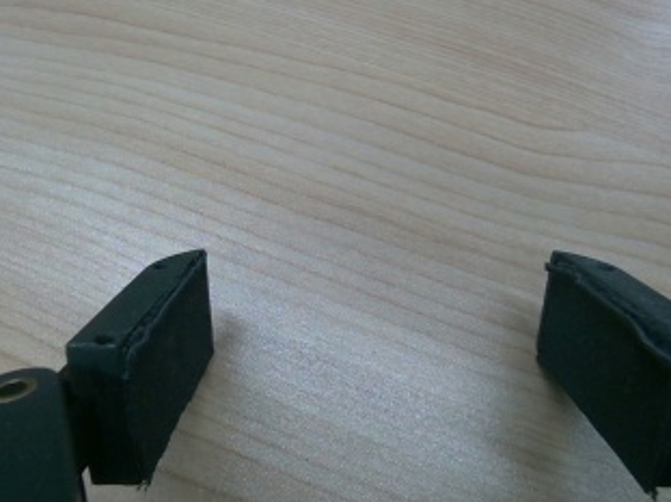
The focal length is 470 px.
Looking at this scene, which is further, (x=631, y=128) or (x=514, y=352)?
(x=631, y=128)

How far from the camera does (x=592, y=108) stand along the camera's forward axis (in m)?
0.138

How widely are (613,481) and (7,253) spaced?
0.144 m

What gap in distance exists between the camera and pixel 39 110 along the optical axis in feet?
0.449

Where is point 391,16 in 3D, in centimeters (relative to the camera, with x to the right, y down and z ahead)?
(1.9, -8.0, 15.8)

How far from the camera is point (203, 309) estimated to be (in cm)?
8.4

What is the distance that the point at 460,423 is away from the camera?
97 mm

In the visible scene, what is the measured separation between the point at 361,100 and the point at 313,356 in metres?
0.078

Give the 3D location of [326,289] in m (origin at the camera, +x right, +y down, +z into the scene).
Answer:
(-0.002, 0.009, 0.111)

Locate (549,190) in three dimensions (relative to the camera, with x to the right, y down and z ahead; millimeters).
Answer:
(57, -16, 124)

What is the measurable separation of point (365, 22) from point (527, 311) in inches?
4.25

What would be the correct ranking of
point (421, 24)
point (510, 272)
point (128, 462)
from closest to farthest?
point (128, 462) < point (510, 272) < point (421, 24)

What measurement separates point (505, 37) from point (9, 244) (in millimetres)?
157

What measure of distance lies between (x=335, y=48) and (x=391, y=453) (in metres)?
0.120

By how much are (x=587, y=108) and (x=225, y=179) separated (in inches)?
4.24

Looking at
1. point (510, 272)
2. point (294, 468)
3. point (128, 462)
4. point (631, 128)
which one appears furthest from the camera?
point (631, 128)

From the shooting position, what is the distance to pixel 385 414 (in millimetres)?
98

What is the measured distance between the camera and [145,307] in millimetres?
67

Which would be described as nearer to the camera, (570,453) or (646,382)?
(646,382)

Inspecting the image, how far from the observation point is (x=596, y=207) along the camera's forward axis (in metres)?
0.122

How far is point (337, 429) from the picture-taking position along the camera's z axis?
0.315 ft

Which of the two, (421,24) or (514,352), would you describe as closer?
(514,352)

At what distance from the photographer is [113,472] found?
0.062 meters
